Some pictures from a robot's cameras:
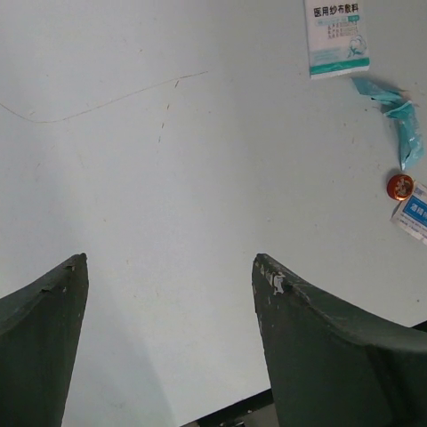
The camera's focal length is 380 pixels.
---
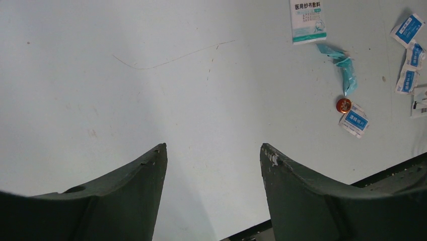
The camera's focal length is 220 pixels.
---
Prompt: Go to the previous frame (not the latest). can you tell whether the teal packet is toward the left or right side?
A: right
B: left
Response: A

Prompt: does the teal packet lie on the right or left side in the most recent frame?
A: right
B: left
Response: A

